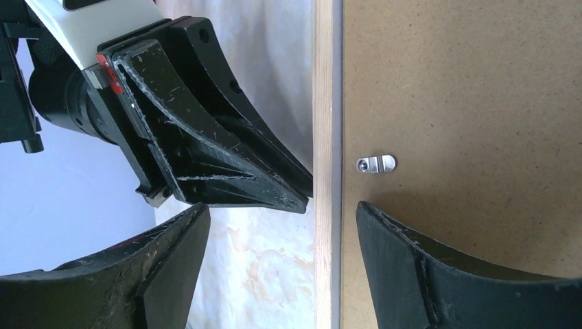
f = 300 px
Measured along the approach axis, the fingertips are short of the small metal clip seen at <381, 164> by 0.009 meters.
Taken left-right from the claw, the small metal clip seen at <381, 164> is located 0.046 meters right.
